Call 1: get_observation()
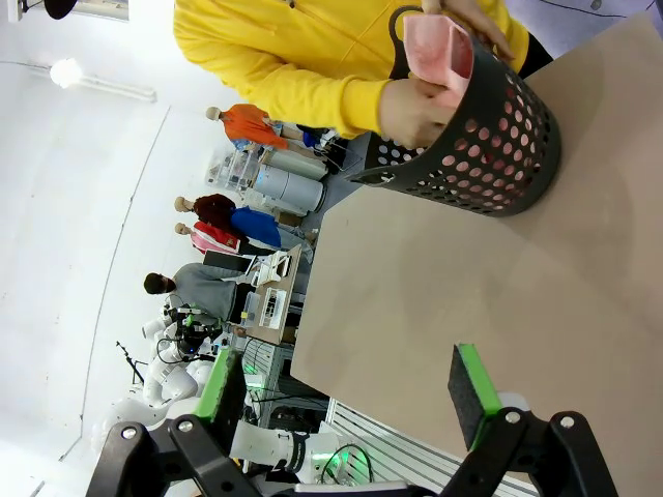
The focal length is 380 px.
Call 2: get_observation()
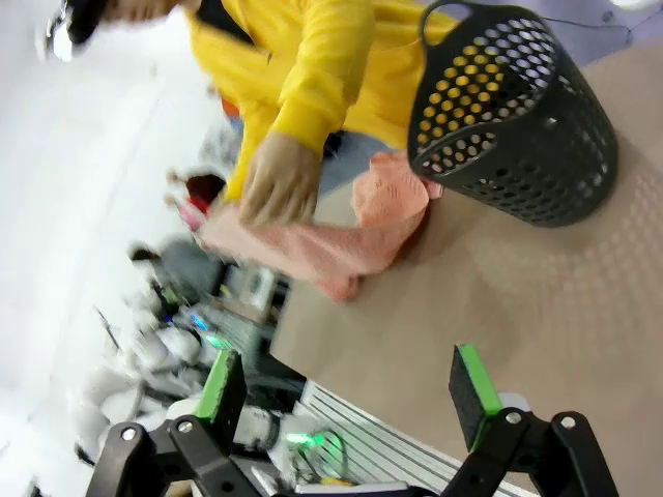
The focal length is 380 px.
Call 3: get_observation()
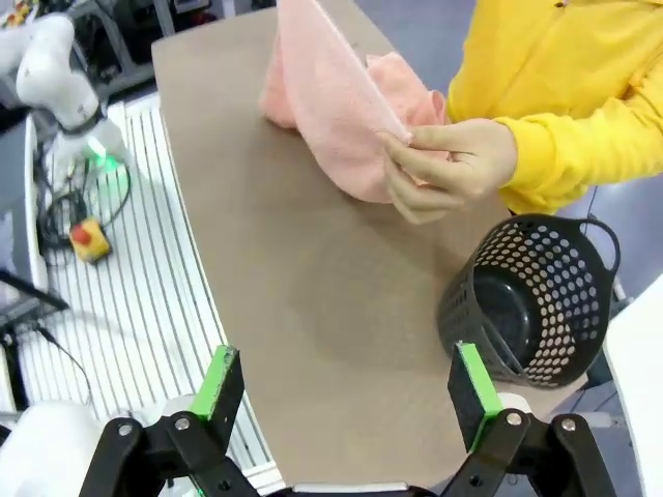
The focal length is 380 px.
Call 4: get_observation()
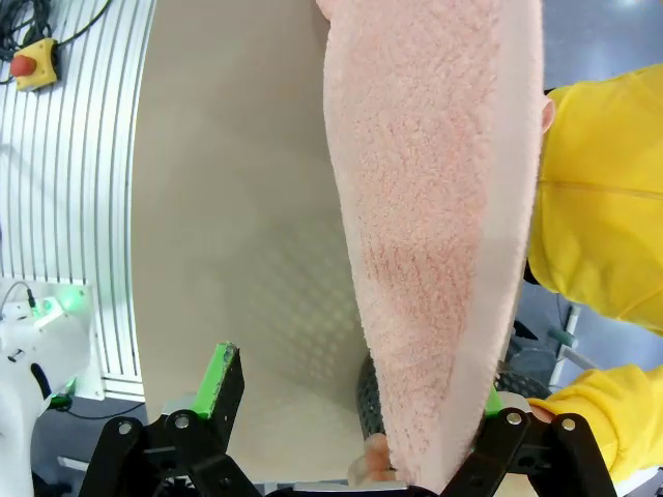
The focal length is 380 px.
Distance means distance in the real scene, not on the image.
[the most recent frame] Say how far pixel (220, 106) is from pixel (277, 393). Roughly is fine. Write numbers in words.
forty-one centimetres

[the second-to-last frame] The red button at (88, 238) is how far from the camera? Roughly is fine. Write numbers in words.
seventy centimetres

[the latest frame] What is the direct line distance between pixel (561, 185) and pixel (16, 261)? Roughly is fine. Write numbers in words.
ninety-six centimetres

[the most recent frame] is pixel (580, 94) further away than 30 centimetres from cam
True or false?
true

